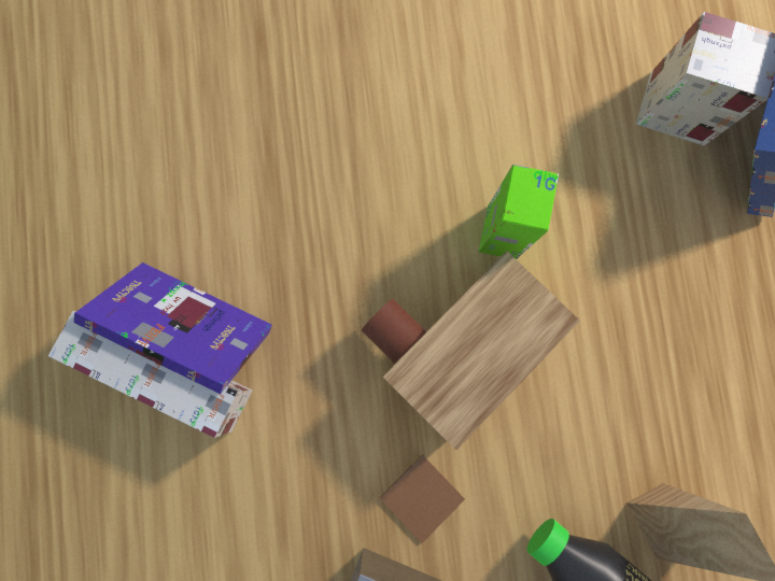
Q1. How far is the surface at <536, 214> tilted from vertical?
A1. Approximately 90 degrees.

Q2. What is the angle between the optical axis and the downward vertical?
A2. Approximately 8 degrees.

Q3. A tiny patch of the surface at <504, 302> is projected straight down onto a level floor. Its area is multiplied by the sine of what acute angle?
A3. Approximately 90 degrees.

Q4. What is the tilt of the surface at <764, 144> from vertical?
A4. Approximately 62 degrees.

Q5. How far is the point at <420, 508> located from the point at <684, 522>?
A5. Approximately 18.2 centimetres.

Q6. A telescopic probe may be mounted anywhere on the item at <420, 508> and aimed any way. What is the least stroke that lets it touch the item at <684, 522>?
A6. Approximately 12.3 centimetres.

